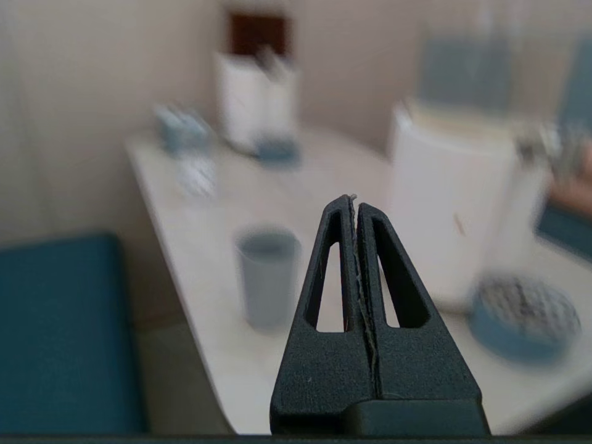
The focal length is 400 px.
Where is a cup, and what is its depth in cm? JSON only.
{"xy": [268, 245], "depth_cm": 50.8}
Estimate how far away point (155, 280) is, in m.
1.54
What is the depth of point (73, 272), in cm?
111.9
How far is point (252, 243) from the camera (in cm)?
49.9
